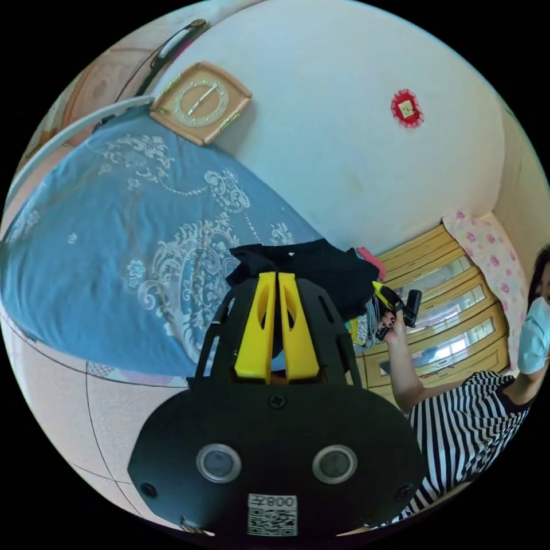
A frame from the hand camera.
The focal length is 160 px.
Is the surface at 311,232 at a shallower depth than the surface at 261,205? True or false? -> False.
Tell me the distance between the surface at 412,344 and the surface at 261,205. -> 2.21 meters.
Pick the farther one: the surface at 318,175 or the surface at 412,344. -> The surface at 412,344.
What's the camera's distance to the surface at 389,239? -> 1.84 meters.
does the surface at 152,211 sit further than 0.23 meters away from the lens
True or false? -> True.
distance from camera to the surface at 415,255? -> 1.74 meters.
